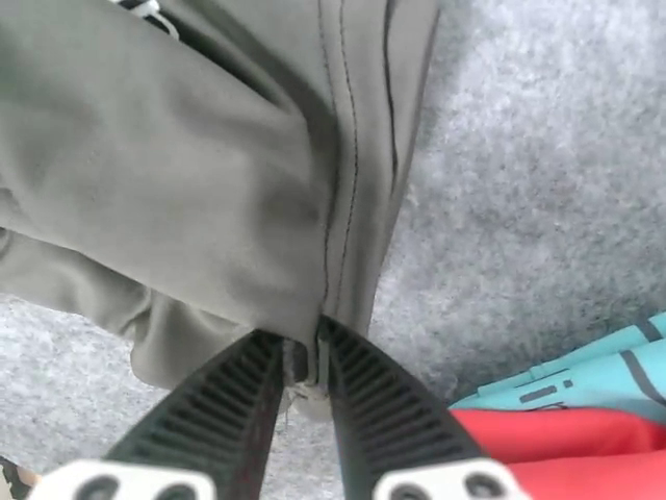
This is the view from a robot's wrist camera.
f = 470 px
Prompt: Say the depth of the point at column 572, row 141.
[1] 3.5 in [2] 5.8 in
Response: 2

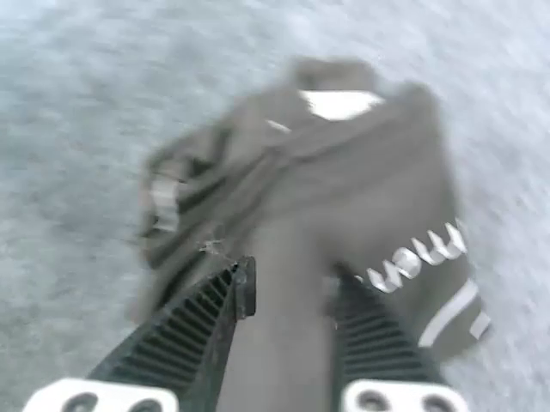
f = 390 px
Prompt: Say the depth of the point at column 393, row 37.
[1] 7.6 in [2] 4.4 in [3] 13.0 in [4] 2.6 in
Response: 1

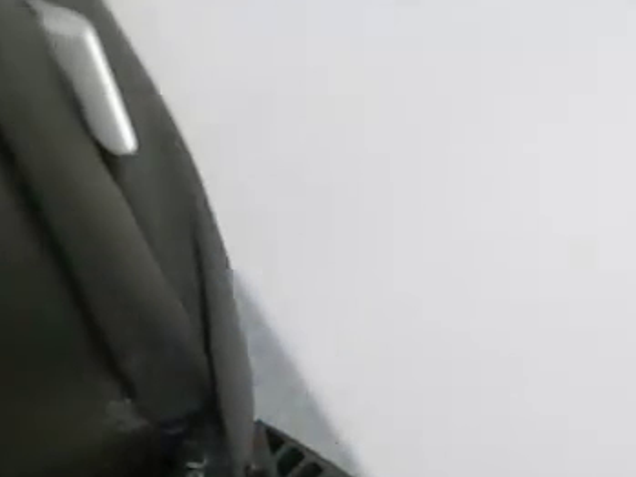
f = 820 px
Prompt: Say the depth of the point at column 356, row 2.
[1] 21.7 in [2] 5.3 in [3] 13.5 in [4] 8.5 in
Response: 3

